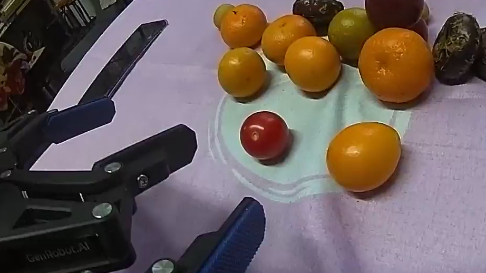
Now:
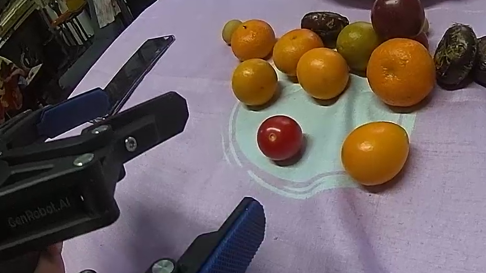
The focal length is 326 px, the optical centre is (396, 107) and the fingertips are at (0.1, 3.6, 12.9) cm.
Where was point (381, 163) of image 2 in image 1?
[369, 169]
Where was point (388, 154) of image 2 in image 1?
[377, 159]
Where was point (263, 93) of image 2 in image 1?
[249, 85]
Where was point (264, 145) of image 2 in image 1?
[247, 144]
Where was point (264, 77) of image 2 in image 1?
[251, 67]
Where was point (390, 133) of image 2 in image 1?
[379, 135]
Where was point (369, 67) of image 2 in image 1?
[361, 59]
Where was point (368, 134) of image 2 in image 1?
[355, 136]
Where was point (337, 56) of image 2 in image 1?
[328, 46]
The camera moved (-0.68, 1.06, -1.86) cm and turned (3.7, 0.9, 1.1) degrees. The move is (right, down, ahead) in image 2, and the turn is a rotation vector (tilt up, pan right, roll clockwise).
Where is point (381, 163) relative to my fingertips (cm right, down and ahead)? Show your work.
Match in image 1: (369, 169)
Lens distortion: small
With the camera's turn undone = (369, 169) rotated by (-3.7, -0.9, -1.1) degrees = (365, 192)
Disparity in y = 192 - 163 = 29 px
Pixels from centre = 192 - 107 = 85 px
Depth = (focal length * move down - pixels from centre * move ahead) / disparity = (326 * 1.06 - 85 * (-1.86)) / 29 = (345.56 - (-158.1)) / 29 = 503.66 / 29 = 17.4 cm
Right of the camera = (x - centre x) * depth / focal length = (381 - 396) * 17.4 / 326 = -0.8 cm
Down from the camera = (y - centre y) * depth / focal length = (163 - 107) * 17.4 / 326 = 3.0 cm
Offset = (right, down, depth) - fingertips = (-0.8, 3.0, 17.4) - (0.1, 3.6, 12.9) = (-0.9, -0.6, 4.5) cm
Between the fingers? no
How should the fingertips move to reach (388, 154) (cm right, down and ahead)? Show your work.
Match in image 1: (377, 159)
Lens distortion: small
With the camera's turn undone = (377, 159) rotated by (-3.7, -0.9, -1.1) degrees = (373, 181)
Disparity in y = 181 - 154 = 27 px
Pixels from centre = 181 - 107 = 74 px
Depth = (focal length * move down - pixels from centre * move ahead) / disparity = (326 * 1.06 - 74 * (-1.86)) / 27 = (345.56 - (-137.64)) / 27 = 483.2 / 27 = 17.9 cm
Right of the camera = (x - centre x) * depth / focal length = (388 - 396) * 17.9 / 326 = -0.4 cm
Down from the camera = (y - centre y) * depth / focal length = (154 - 107) * 17.9 / 326 = 2.6 cm
Offset = (right, down, depth) - fingertips = (-0.4, 2.6, 17.9) - (0.1, 3.6, 12.9) = (-0.5, -1.0, 5.0) cm
Between the fingers? no
